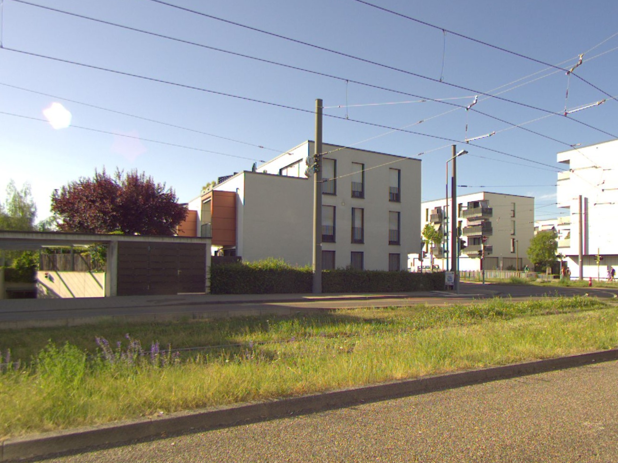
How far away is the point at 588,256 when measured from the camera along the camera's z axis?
58681 millimetres

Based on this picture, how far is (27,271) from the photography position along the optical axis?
37.2m

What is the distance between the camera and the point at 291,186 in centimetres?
2875

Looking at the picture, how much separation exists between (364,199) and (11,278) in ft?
92.2

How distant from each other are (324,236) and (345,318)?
1860cm

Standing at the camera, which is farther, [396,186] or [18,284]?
[18,284]

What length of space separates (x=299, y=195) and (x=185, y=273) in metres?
9.75

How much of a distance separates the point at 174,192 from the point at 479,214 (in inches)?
2271

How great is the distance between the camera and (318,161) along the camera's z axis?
24799 mm

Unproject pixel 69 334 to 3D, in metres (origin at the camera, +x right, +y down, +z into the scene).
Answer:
(-4.51, 1.87, 8.86)

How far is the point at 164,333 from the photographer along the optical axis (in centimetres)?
899

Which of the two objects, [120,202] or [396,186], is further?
[396,186]

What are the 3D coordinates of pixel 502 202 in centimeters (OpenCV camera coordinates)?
(3222, -475, 7654)

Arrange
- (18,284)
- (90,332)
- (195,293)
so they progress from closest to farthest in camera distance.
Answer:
(90,332) < (195,293) < (18,284)

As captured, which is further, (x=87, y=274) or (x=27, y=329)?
(x=87, y=274)

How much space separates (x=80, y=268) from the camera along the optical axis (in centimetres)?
2687

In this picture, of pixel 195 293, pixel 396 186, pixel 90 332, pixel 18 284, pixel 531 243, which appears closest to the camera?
pixel 90 332

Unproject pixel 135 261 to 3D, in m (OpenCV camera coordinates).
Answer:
(-7.66, 1.29, 20.78)

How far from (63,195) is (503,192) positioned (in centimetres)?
6692

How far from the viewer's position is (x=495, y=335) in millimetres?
8108

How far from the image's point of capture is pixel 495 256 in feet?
247

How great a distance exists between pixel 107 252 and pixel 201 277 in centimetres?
418

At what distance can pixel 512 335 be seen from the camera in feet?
27.8
